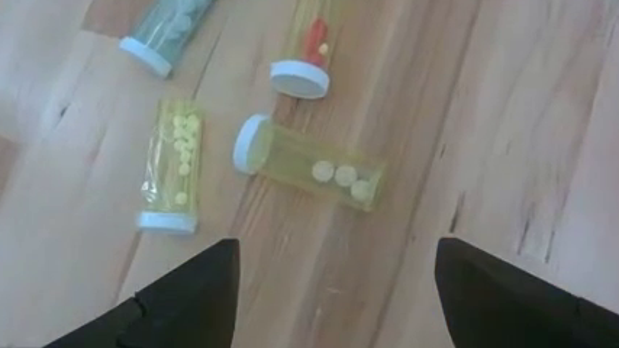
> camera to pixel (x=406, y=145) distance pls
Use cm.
20.8 centimetres
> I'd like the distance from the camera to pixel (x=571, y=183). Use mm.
189 millimetres
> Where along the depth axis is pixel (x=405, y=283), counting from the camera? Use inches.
7.7 inches
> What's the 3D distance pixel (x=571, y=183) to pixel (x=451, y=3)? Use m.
0.095 metres
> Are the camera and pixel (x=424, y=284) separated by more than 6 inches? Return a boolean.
True
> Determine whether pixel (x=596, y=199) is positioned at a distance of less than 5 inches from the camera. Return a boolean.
False
